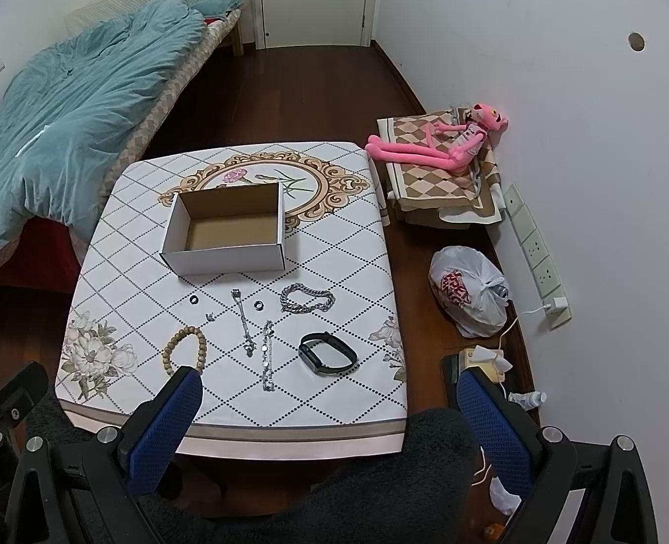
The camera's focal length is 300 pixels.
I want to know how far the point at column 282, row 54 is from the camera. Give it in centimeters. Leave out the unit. 190.9
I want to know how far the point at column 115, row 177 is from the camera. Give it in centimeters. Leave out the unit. 58.8
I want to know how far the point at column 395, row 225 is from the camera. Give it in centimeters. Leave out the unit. 108.1
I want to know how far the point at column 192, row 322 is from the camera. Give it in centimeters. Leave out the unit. 41.4
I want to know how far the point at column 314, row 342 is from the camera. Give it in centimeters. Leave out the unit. 41.1
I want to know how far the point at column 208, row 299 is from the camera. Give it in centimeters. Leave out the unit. 43.3
